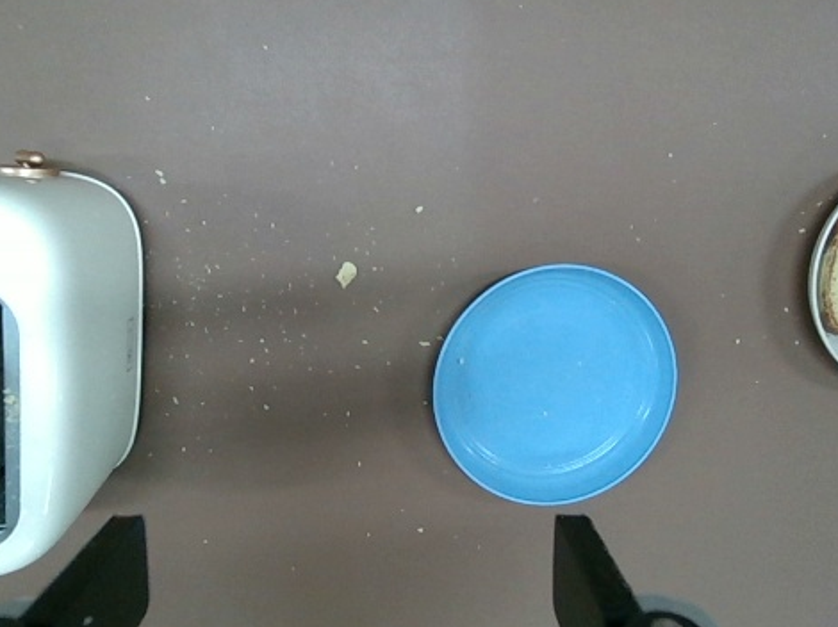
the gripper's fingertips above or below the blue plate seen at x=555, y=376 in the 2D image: Below
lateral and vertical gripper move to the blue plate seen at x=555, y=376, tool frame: 139 mm right, 61 mm down
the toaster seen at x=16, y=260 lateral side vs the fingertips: Left
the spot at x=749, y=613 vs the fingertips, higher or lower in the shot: Lower
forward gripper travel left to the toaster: 197 mm
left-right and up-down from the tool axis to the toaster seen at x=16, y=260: 187 mm left, 49 mm up
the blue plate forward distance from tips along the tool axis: 395 mm
